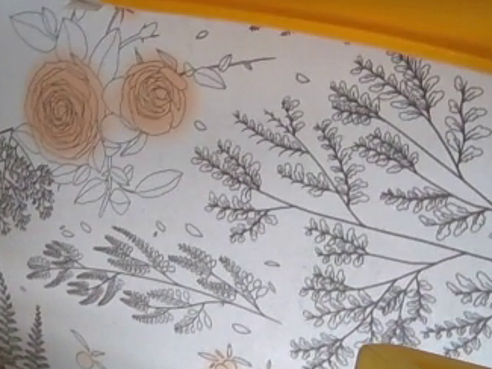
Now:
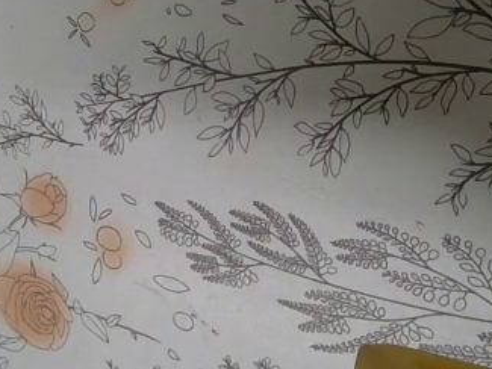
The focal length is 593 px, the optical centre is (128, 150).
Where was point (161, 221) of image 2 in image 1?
out of view
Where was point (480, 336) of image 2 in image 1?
out of view
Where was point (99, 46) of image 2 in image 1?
out of view
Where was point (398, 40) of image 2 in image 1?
out of view
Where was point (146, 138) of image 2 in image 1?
out of view
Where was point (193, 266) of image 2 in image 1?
out of view
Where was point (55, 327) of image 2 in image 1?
out of view
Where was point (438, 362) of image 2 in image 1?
on the gripper
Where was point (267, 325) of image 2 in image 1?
out of view
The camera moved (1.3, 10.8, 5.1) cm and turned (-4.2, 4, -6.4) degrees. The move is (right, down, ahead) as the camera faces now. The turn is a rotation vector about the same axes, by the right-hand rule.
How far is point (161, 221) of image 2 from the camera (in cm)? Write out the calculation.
In image 1: out of view, so can't triangulate
Estimated depth: about 16.8 cm
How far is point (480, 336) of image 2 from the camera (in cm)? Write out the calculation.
In image 1: out of view, so can't triangulate
Estimated depth: about 13.0 cm
